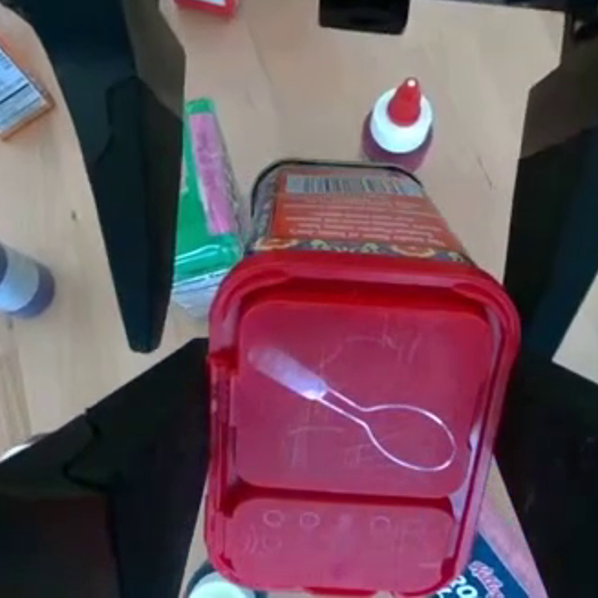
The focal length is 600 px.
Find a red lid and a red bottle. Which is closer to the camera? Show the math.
Red lid: at (344, 472), depth ≈ 9.5 cm
Red bottle: at (397, 125), depth ≈ 27.2 cm
Comparison: 9.5 < 27.2
Closer: red lid
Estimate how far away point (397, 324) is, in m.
0.087
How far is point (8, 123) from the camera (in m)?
0.371
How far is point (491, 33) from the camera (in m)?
0.391
